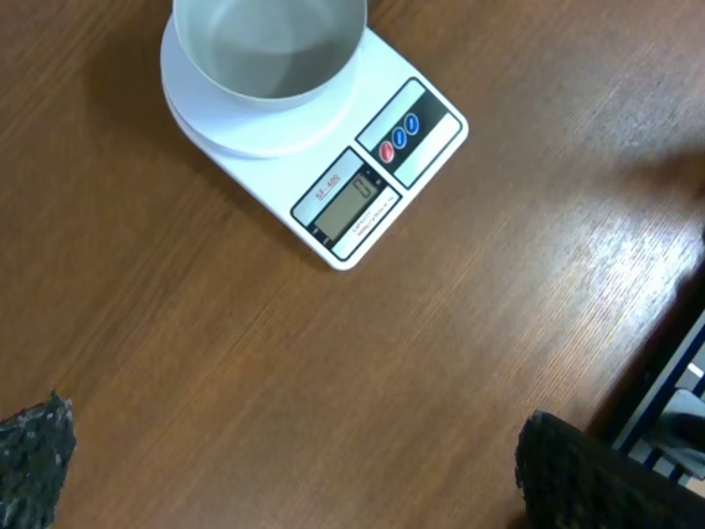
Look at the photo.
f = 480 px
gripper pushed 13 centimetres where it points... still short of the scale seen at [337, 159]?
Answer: Yes
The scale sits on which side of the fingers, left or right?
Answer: Right
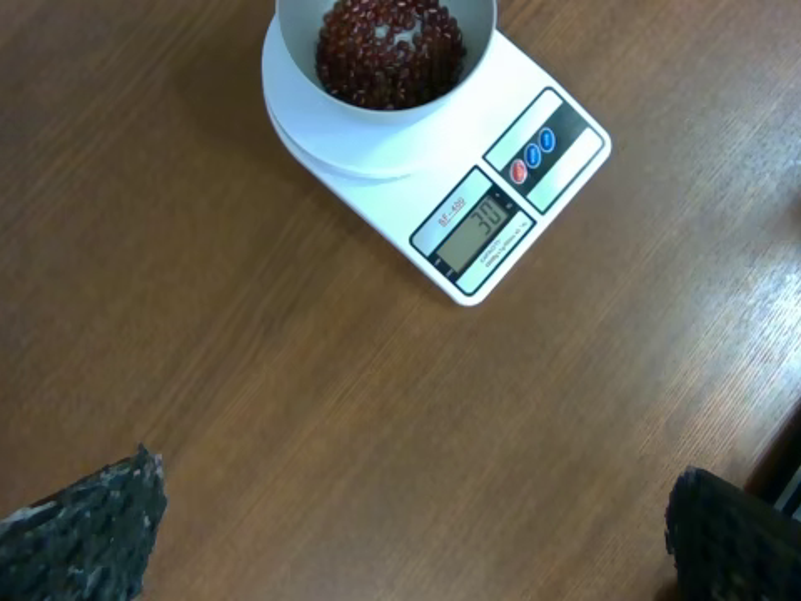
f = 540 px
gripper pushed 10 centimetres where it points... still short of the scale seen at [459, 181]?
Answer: Yes
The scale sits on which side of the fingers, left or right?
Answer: Right
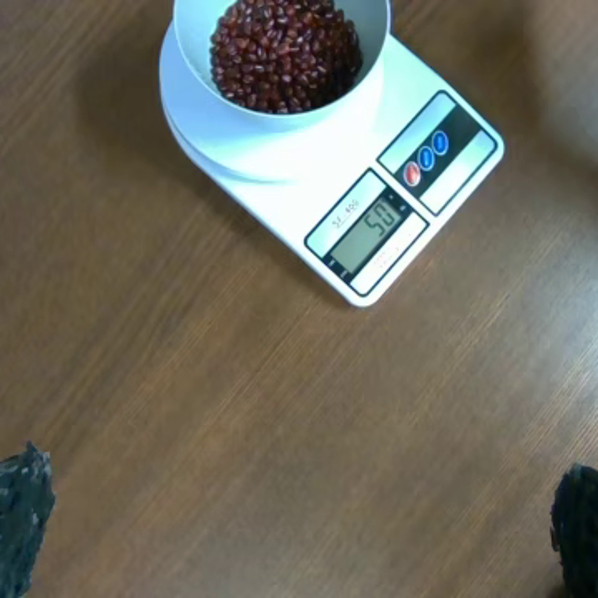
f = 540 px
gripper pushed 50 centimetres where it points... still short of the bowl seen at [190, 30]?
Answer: No
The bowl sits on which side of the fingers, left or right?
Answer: Left
